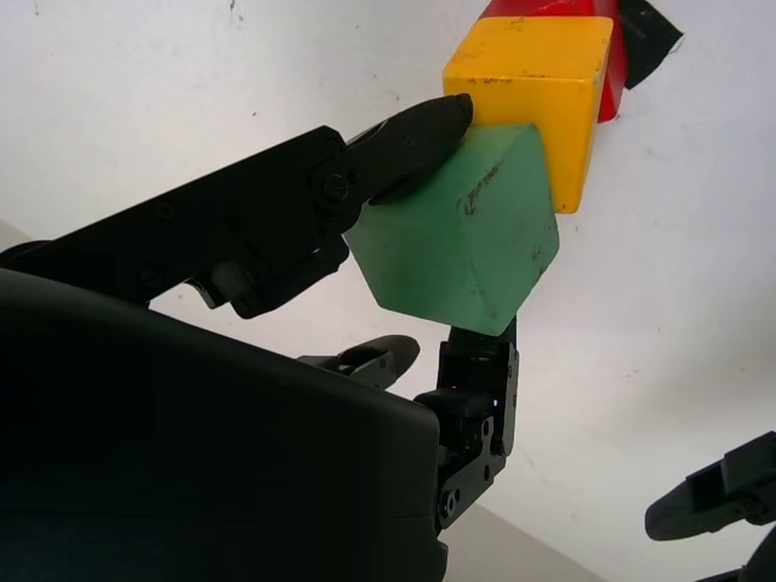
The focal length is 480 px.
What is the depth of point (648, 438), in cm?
42.7
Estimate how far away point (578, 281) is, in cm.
32.0
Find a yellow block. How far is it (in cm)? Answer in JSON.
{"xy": [531, 69], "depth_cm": 14.0}
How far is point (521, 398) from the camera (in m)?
0.457
